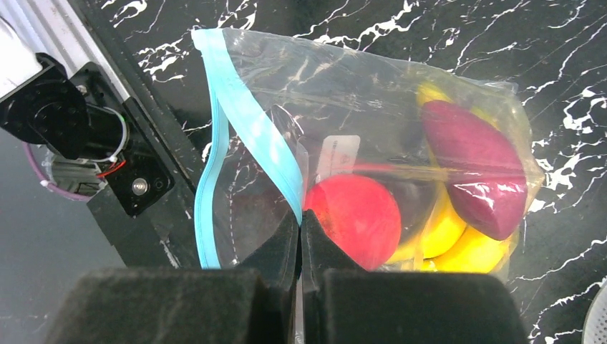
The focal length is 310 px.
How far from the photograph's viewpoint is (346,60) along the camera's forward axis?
1.084ft

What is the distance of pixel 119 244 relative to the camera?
0.369 meters

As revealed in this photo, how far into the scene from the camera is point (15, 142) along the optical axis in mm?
412

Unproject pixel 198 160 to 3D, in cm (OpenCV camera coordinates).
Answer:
(-12.2, -1.7, 35.8)

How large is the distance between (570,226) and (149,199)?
0.430m

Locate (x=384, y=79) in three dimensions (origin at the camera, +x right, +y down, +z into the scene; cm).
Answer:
(8.6, -10.3, 33.4)

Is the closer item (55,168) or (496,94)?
(496,94)

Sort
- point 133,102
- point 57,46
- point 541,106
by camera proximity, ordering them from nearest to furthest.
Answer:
point 541,106 → point 133,102 → point 57,46

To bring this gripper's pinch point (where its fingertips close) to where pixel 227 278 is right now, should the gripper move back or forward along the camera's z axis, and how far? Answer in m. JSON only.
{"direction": "back", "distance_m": 0.115}

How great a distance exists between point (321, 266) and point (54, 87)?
0.983 ft

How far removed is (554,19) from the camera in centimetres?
29.1

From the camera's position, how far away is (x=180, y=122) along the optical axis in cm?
36.5

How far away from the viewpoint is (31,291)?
394 mm

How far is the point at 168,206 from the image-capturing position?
36.2 centimetres

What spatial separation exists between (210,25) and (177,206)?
0.215 meters

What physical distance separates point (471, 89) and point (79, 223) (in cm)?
47.4

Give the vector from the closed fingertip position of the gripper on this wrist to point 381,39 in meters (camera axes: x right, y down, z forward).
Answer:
(0.082, -0.161, 0.173)

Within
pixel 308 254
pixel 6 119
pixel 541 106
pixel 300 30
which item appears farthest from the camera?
pixel 300 30

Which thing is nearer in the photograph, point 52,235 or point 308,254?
point 308,254

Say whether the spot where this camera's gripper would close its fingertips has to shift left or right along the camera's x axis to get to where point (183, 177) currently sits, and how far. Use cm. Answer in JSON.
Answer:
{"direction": "left", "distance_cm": 13.9}

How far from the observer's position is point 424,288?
0.033m

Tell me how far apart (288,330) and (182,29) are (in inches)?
15.71

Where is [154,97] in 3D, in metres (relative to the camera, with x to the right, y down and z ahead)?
(-0.182, -0.094, 0.375)

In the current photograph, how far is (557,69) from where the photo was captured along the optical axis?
0.944 ft

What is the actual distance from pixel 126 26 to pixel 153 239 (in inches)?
10.53

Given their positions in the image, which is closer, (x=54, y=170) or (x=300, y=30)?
(x=300, y=30)

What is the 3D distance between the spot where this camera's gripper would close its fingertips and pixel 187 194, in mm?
250
